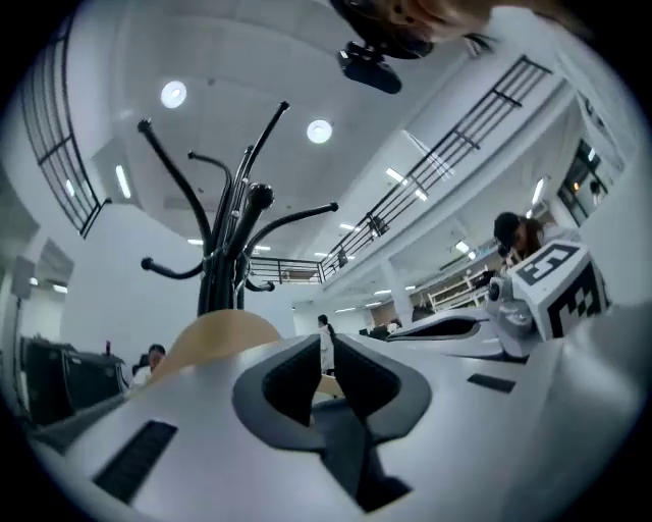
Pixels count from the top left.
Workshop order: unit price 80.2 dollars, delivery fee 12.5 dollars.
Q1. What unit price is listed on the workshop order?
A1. The unit price is 80.2 dollars.

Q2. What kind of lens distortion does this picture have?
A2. Strong fisheye distortion

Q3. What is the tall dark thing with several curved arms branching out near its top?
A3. It looks like a coat rack.

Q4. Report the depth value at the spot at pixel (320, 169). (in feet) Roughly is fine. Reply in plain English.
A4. About 14 feet.

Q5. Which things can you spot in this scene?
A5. There is a black gripper, a dark stand with curved arms, a cube with a black-and-white pattern, railings, ceiling lights and a few people.

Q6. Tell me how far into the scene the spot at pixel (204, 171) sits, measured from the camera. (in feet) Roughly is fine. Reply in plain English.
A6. It's about 11 feet away.

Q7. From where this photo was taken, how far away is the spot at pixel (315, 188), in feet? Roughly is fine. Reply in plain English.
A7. 16 feet, roughly.

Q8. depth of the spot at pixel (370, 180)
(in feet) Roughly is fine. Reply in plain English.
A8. I'd estimate 15 feet.

